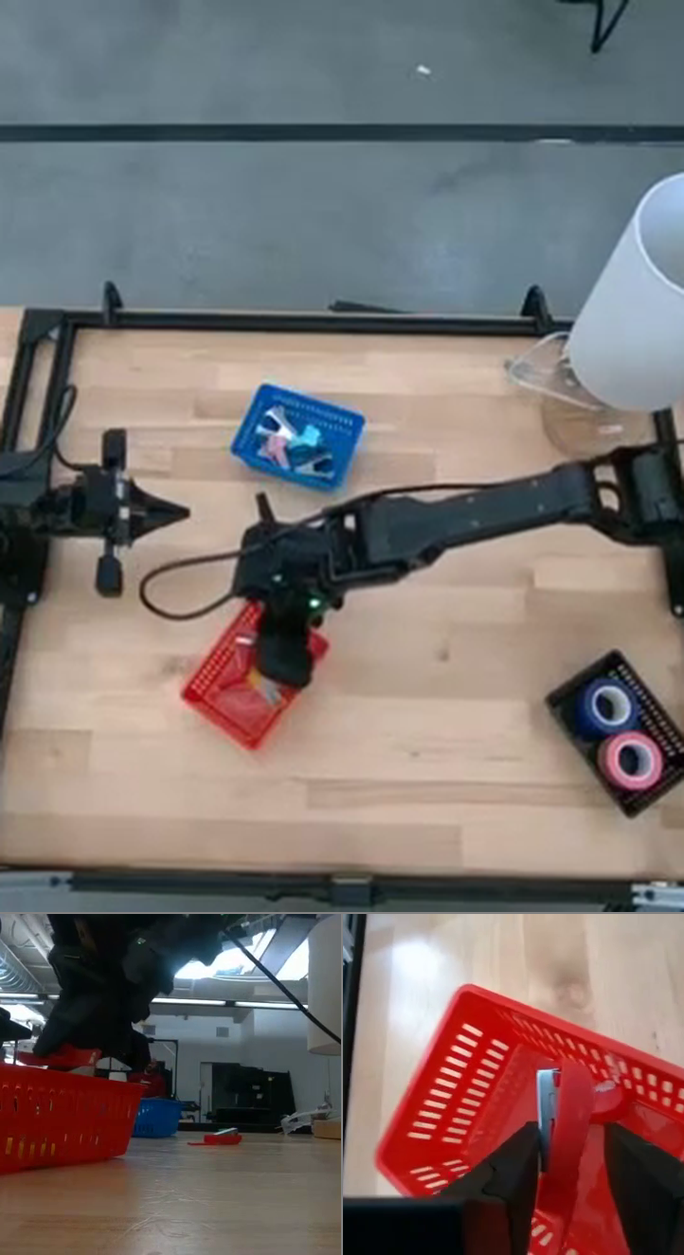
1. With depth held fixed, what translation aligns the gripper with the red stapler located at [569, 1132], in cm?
left: 0.4 centimetres, up: 1.2 centimetres
